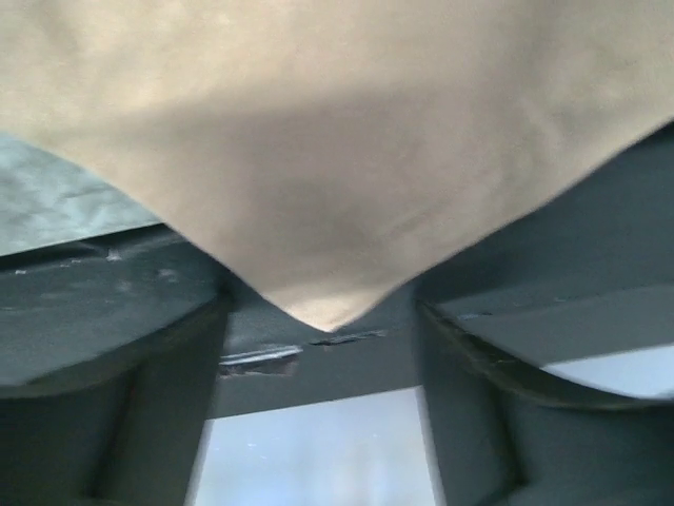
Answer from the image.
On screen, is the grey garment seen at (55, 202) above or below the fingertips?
above
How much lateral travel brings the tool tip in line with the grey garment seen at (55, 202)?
left by 0.073 metres
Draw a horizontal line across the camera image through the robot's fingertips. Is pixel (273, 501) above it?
no
